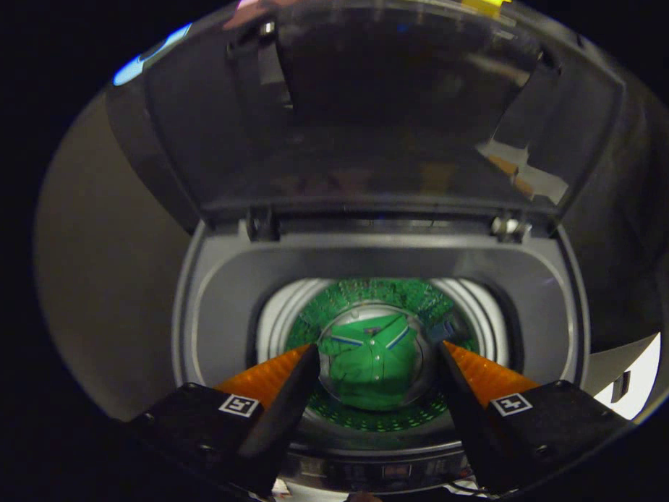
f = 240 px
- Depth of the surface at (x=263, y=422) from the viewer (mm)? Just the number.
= 70
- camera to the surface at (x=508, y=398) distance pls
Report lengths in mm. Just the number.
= 59
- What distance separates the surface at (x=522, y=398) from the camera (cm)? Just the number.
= 5.5
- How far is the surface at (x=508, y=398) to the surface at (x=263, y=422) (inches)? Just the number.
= 4.1
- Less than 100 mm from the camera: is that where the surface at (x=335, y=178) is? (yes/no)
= no
